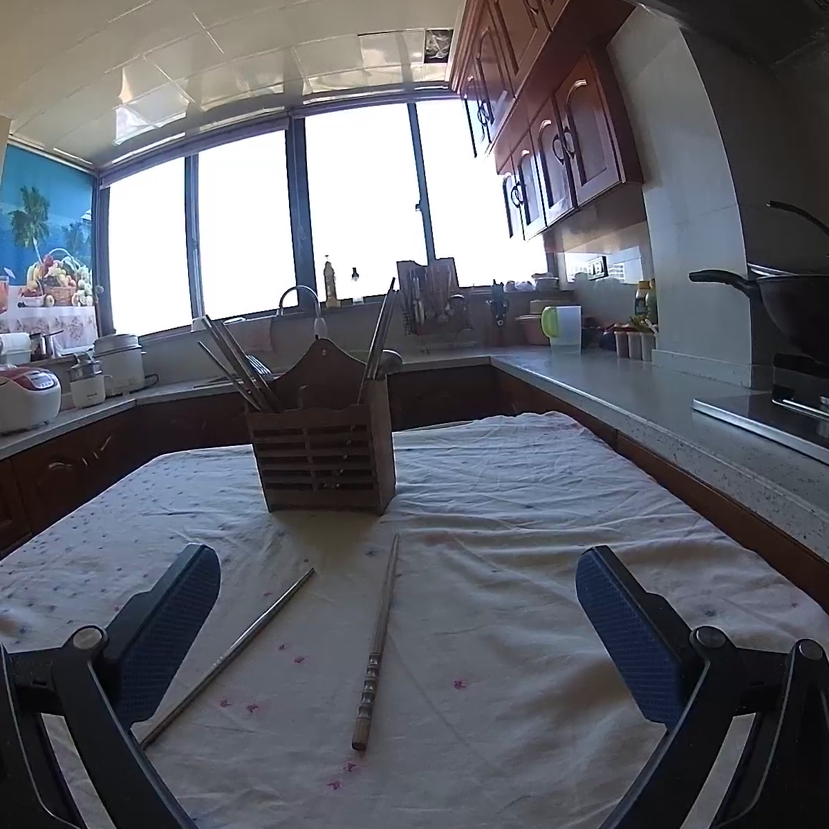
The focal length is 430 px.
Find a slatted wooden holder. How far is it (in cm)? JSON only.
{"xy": [327, 452], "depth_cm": 43.8}
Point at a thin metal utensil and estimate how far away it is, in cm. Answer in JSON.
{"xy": [262, 621], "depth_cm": 26.6}
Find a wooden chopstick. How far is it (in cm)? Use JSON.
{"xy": [370, 690], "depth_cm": 19.9}
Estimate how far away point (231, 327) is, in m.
2.004
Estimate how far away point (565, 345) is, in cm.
131.6
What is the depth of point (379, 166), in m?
1.999
